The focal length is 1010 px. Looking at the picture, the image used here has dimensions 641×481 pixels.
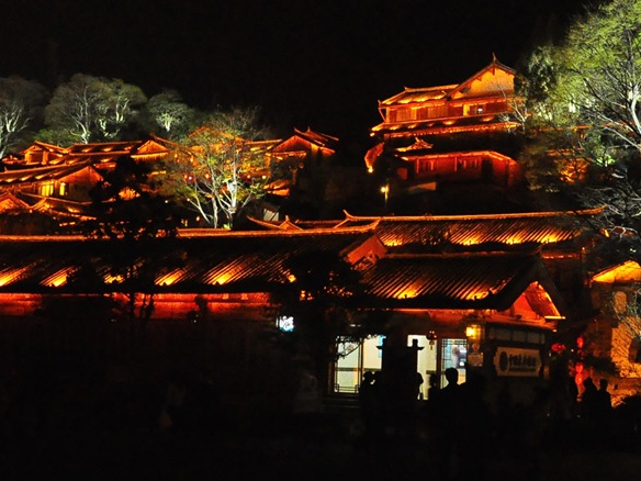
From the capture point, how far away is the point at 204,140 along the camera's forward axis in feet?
163

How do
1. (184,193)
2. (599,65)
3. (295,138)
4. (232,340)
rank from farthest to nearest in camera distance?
(295,138), (184,193), (232,340), (599,65)

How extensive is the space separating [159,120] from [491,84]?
23.3 meters

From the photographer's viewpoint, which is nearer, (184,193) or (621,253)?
(621,253)

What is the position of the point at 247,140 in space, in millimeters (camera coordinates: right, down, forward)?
(-3875, -5355, 54129)

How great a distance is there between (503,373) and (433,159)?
27.6m

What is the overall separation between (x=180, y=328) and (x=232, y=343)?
216 centimetres

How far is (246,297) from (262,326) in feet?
4.09

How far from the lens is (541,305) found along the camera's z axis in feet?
116

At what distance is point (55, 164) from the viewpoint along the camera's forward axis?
6443 cm

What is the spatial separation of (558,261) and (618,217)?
10.8m

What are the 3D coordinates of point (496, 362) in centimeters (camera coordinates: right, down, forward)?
(556, 387, 3152)

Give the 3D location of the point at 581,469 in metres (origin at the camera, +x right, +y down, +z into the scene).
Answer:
(4.65, 4.09, 17.72)

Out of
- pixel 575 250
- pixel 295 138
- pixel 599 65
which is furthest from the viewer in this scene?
pixel 295 138

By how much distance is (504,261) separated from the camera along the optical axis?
111 feet

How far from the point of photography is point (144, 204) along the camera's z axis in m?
32.1

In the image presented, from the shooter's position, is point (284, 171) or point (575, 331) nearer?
point (575, 331)

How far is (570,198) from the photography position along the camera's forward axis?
40.2 metres

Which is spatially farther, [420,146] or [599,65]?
[420,146]

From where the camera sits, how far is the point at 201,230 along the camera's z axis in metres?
41.9

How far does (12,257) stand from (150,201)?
38.0 feet

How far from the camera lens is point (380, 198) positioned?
58.6 meters

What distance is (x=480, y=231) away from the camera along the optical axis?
46.8 metres
